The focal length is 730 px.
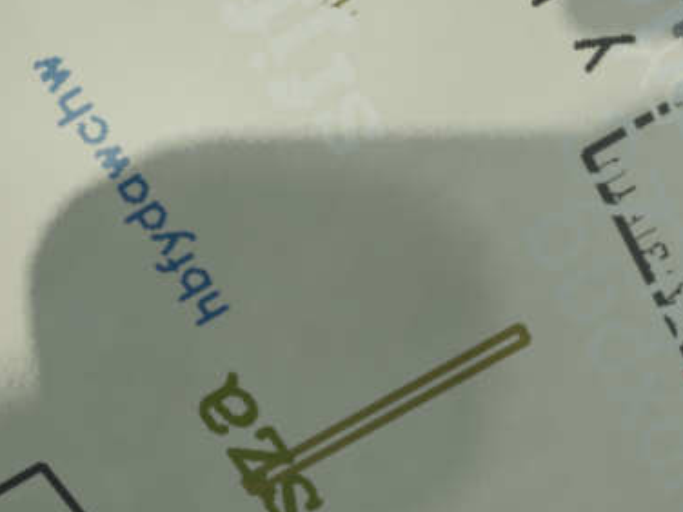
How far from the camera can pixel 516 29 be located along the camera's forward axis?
4.07 inches

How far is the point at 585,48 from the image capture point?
0.104 m

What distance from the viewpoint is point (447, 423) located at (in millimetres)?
118

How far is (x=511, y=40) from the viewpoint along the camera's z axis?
0.104 m

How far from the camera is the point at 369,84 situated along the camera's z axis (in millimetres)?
106

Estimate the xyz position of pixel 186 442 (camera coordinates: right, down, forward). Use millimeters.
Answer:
(-25, 30, 120)

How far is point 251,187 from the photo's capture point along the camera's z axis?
0.110 meters

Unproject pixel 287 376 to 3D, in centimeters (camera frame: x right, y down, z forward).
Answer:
(-0.8, 1.9, 11.7)

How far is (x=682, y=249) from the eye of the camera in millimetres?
110

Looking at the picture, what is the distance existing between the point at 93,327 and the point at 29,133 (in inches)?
1.19

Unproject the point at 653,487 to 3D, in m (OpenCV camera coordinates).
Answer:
(0.053, 0.039, 0.120)

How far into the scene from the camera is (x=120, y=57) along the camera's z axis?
0.350 ft

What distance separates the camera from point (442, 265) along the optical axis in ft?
0.368
